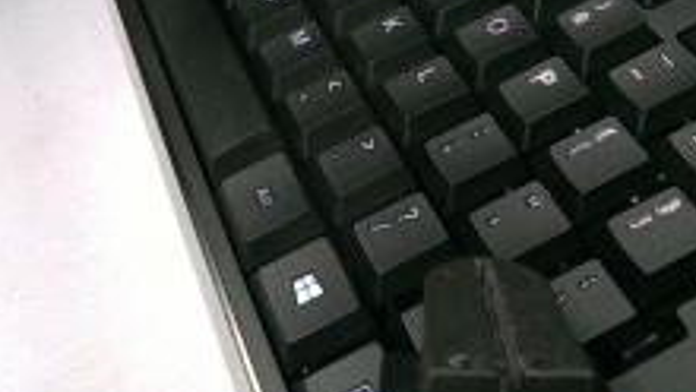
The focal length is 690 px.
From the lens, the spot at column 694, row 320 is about 100 mm away.
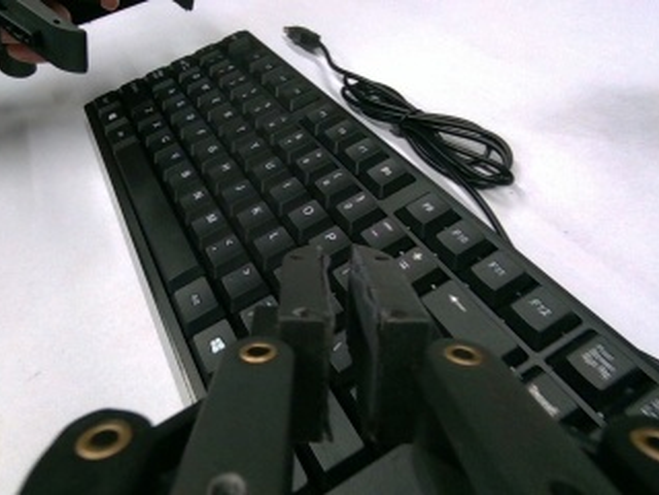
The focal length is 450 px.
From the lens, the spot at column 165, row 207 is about 212 mm away.
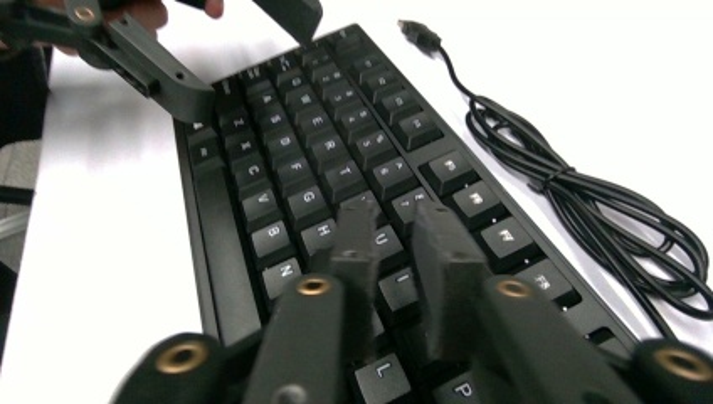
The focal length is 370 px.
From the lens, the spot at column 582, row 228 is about 144 mm away.
